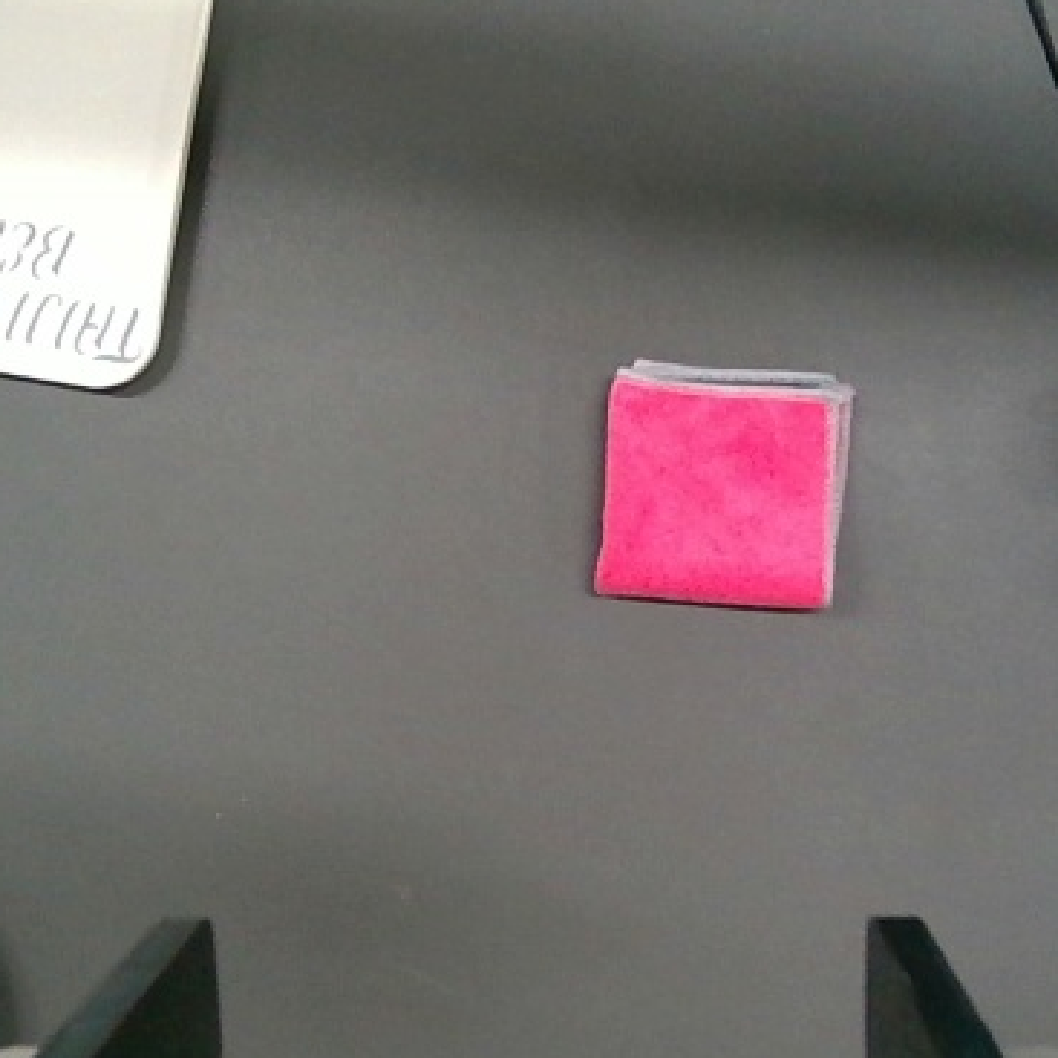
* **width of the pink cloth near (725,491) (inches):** 4.8
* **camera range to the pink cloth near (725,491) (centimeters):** 57.5
